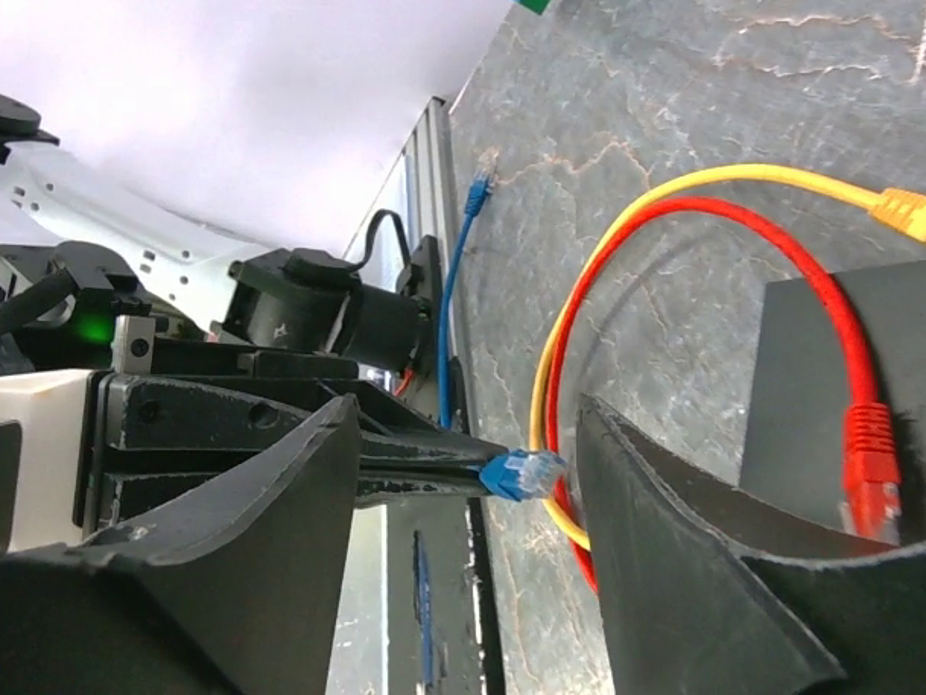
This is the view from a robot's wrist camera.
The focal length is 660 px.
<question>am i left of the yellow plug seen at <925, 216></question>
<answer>Yes.</answer>
